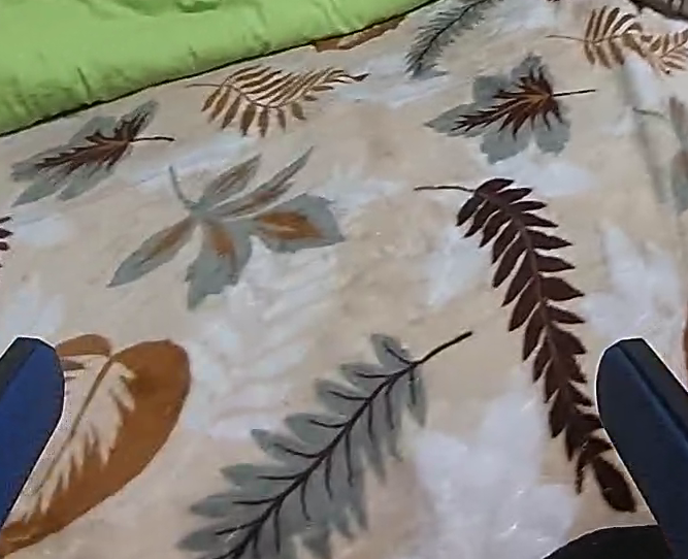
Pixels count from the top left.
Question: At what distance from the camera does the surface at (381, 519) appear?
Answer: 0.257m

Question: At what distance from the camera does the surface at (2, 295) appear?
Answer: 0.390m

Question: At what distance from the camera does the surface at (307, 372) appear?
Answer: 0.315m

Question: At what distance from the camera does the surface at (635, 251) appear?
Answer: 0.343m

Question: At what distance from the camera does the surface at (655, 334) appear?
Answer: 0.301m

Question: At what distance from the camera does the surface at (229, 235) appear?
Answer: 0.417m

